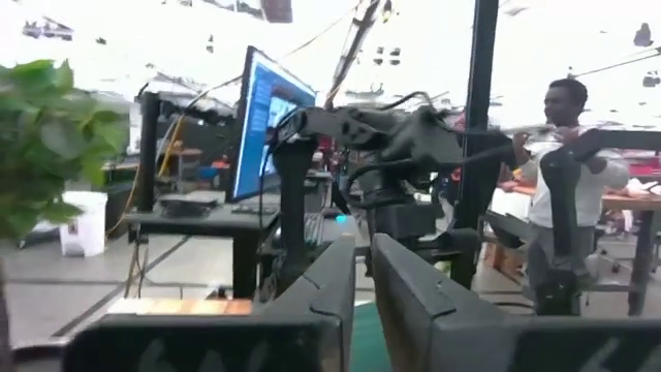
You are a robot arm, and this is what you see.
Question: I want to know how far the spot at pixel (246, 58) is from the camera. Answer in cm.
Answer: around 87.8 cm

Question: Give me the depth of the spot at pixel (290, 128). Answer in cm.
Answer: around 59.5 cm

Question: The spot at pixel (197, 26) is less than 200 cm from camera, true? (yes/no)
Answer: no

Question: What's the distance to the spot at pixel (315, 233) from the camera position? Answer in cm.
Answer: around 125.1 cm

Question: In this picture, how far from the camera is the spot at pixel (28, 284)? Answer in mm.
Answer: around 2706 mm

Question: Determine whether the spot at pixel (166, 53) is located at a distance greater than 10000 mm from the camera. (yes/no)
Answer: no

